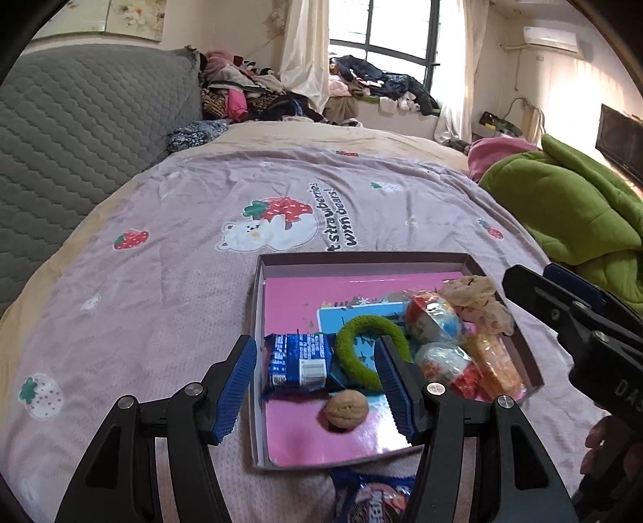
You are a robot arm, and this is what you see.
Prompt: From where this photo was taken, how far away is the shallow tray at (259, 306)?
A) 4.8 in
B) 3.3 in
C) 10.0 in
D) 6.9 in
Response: C

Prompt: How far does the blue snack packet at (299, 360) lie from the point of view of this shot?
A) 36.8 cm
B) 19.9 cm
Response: B

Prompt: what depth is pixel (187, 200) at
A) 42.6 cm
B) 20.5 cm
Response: A

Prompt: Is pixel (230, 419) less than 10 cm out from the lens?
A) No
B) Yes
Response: B

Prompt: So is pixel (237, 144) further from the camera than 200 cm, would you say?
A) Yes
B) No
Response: B

